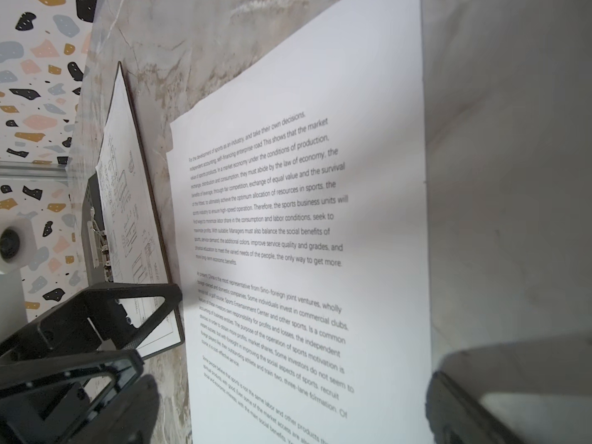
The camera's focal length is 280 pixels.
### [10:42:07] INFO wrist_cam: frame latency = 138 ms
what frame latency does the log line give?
the log line gives a frame latency of 138 ms.

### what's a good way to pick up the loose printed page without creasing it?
slide it gently to the edge of the surface, then grip the overhanging part lightly.

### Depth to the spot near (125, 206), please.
~353 millimetres

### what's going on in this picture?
a printed page of text lies on a marbled surface next to a clipboard holding paper, with black gripper parts in front and a speckled terrazzo-like pattern at the upper left.

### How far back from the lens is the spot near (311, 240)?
~132 millimetres

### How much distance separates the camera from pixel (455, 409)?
~78 millimetres

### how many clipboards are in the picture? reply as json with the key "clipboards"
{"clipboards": 1}

